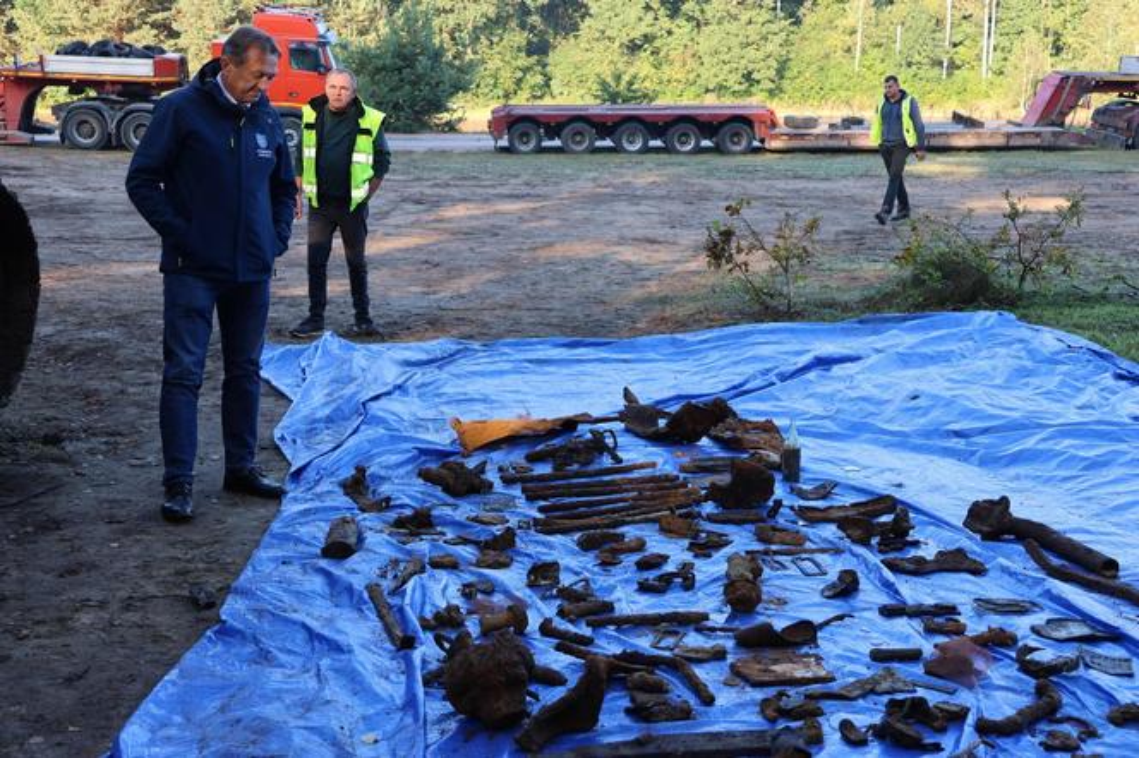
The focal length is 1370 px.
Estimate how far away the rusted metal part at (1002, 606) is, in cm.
512.9
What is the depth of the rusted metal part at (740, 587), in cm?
507.8
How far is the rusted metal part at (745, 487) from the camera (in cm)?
618.8
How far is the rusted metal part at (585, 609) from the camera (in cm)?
505.1
